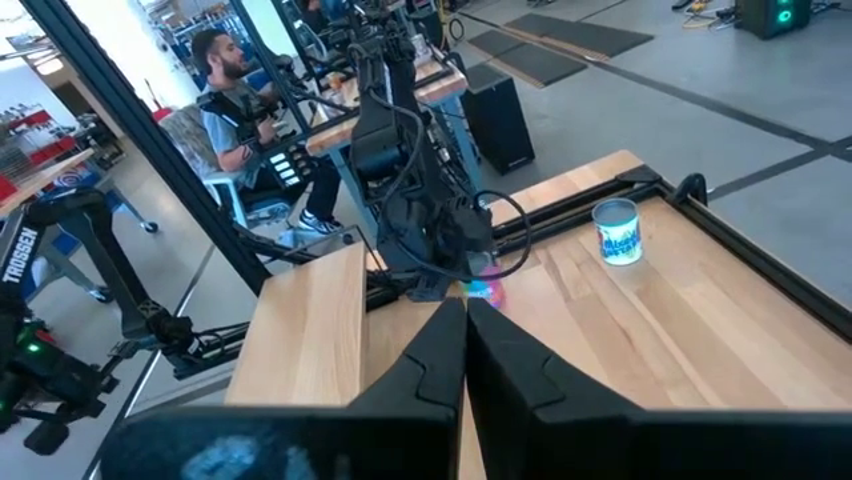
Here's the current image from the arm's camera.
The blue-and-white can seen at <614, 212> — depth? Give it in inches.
26.1in.
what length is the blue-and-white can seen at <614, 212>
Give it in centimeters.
10.2cm.
